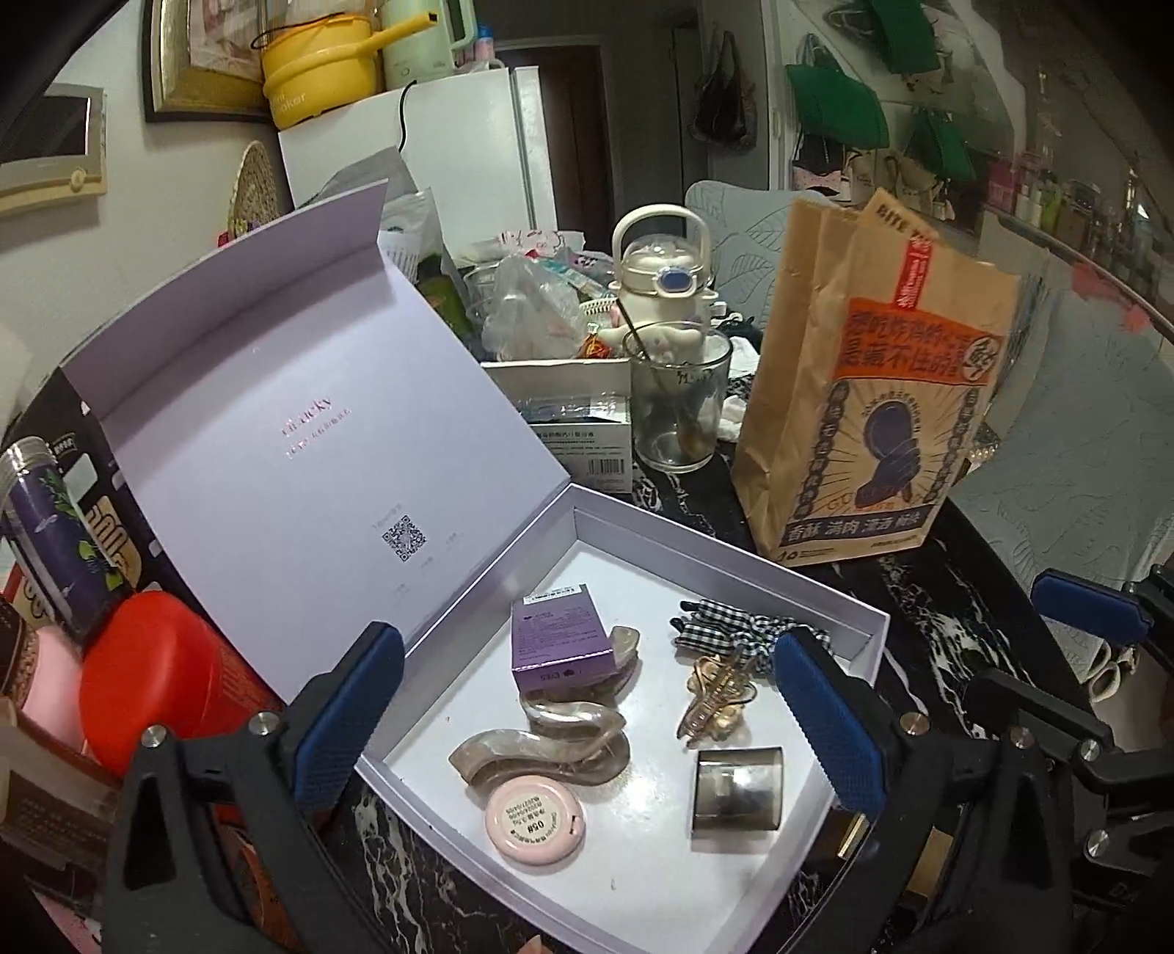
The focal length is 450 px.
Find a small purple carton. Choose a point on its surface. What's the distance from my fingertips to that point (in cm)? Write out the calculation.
Where the fingertips would meet: pixel (584, 614), depth ≈ 13.1 cm
Small purple carton: pixel (562, 639), depth ≈ 22.4 cm
Ahead = object depth − fingertip depth = 22.4 − 13.1 = 9.3 cm
Right of the fingertips ≈ -1.1 cm
Down from the fingertips ≈ 3.9 cm
Total distance = √(ahead² + right² + down²) = √(9.3² + (-1.1)² + 3.9²) = 10.1 cm
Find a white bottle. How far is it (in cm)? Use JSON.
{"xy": [665, 294], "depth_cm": 36.9}
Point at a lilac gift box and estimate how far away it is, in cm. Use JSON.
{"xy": [734, 562], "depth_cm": 25.7}
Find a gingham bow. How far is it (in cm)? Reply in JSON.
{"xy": [734, 632], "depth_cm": 25.4}
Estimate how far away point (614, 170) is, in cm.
290.6
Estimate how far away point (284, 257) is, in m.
0.195
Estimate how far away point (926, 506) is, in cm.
26.7
